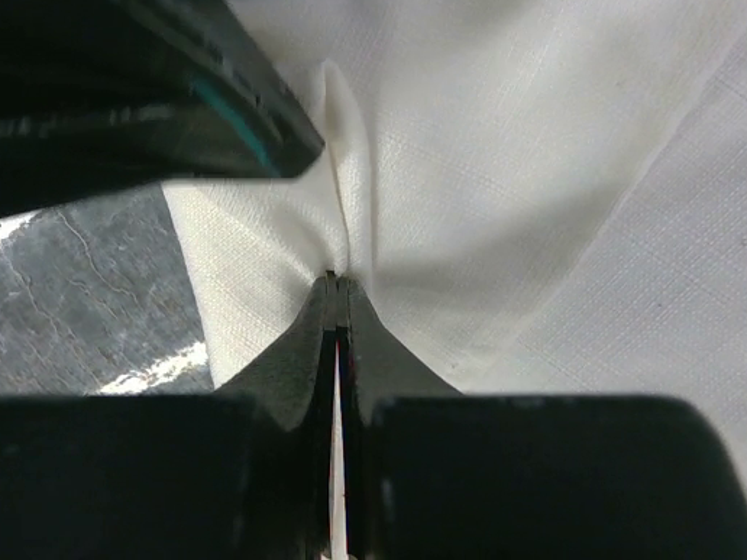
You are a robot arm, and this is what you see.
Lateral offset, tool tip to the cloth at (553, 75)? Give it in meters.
Right: 0.048 meters.
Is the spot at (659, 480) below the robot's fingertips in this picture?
Yes.
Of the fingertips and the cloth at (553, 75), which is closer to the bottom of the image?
The fingertips.
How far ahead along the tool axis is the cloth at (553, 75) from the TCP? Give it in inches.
0.9 inches.
